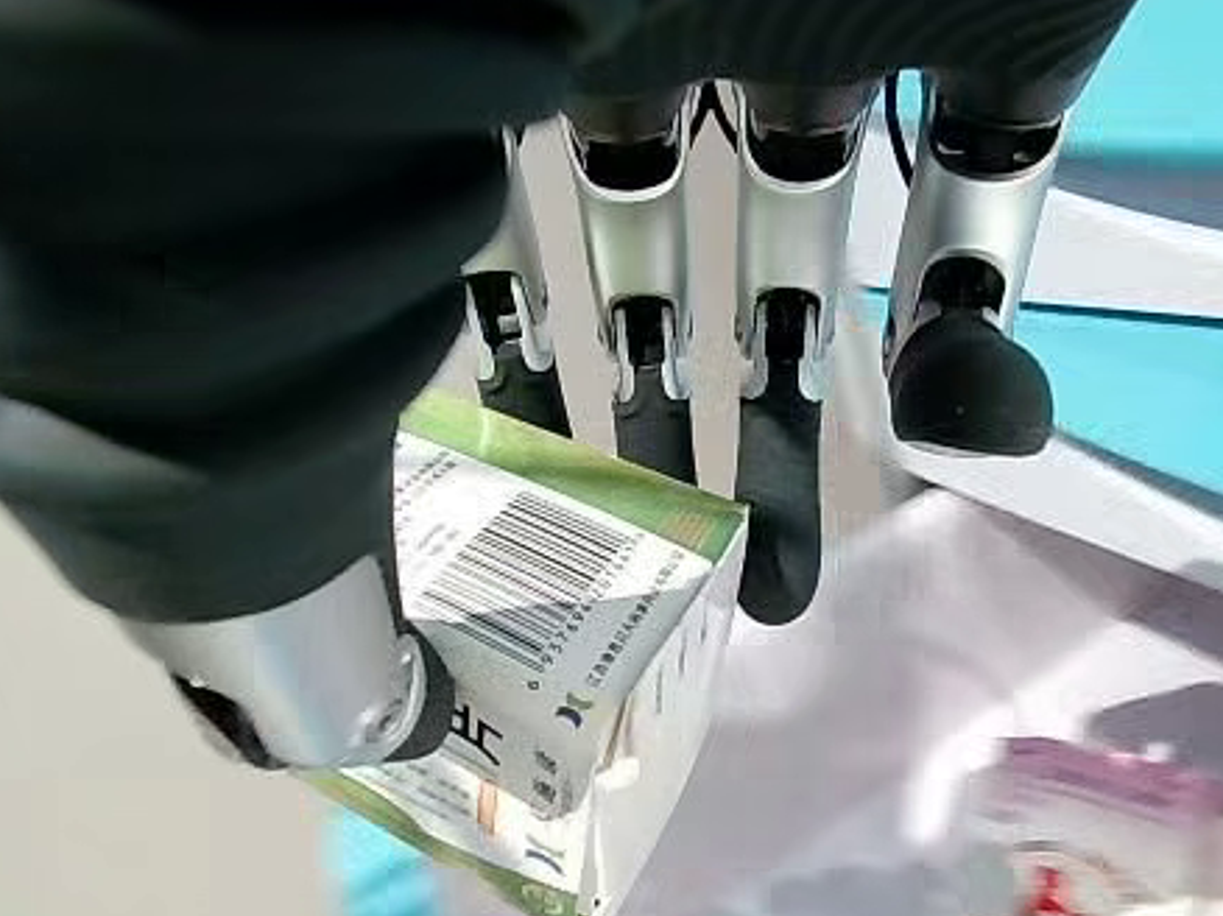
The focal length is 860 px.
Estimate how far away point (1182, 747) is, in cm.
31.7
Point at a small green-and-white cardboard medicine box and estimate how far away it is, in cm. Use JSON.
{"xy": [568, 576], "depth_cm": 10.8}
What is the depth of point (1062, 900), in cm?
28.3
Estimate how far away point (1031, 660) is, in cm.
37.3
